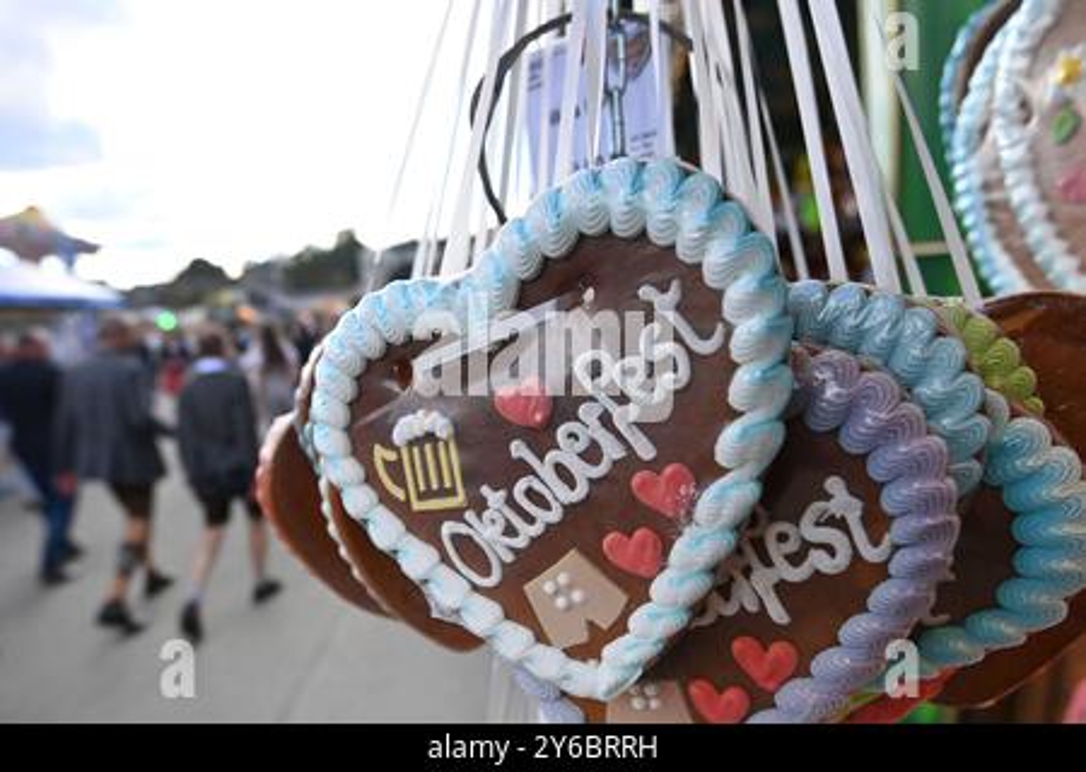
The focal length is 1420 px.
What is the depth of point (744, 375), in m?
0.467
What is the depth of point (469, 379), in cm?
51.7
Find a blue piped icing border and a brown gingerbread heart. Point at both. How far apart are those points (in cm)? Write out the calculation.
Blue piped icing border: pixel (500, 281), depth ≈ 49.0 cm
Brown gingerbread heart: pixel (592, 425), depth ≈ 49.6 cm
Offset in the image plane ≈ 5.9 cm
Depth offset = 49.6 − 49.0 = 0.6 cm
Distance = √(offset in the image plane² + depth offset²) = √(5.9² + 0.6²) = 5.9 cm
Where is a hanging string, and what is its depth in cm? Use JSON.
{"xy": [937, 191], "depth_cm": 58.7}
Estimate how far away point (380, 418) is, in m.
0.534
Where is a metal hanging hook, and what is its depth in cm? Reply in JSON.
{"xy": [524, 47], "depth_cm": 57.9}
